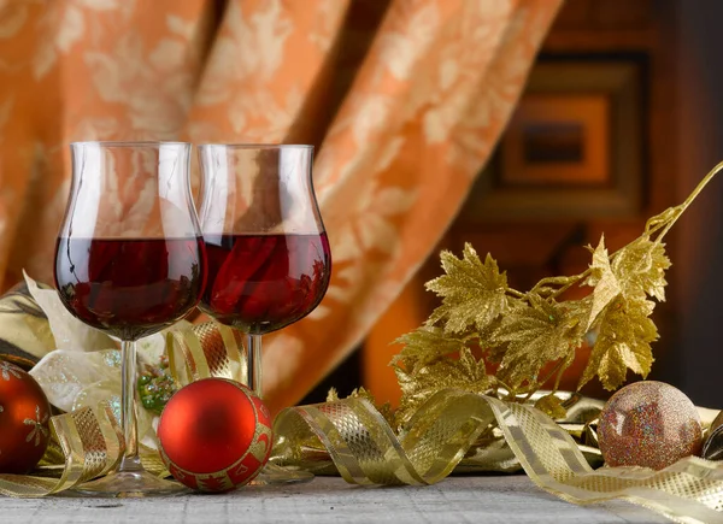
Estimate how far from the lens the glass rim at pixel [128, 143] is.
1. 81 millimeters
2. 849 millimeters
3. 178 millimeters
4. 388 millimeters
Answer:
2
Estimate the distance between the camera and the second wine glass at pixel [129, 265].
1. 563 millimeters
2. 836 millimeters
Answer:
2
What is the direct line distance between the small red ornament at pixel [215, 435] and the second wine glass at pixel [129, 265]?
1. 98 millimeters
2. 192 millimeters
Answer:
1
